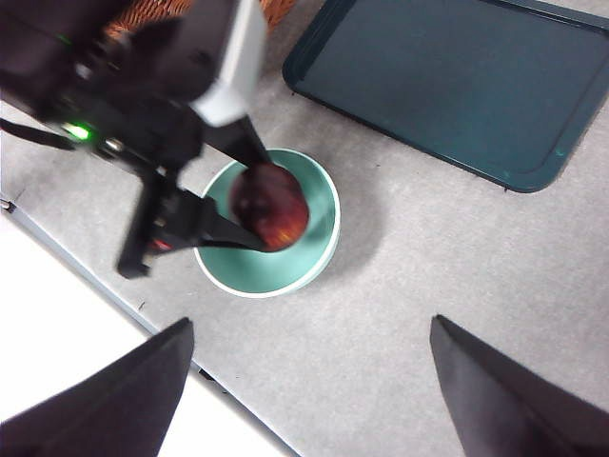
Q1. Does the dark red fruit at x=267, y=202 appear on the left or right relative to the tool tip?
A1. For the dark red fruit at x=267, y=202, it's left.

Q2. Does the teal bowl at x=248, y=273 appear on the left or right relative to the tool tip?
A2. For the teal bowl at x=248, y=273, it's left.

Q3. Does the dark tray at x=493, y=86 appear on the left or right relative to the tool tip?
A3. For the dark tray at x=493, y=86, it's right.

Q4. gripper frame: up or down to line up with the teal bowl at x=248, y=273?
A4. It's down.

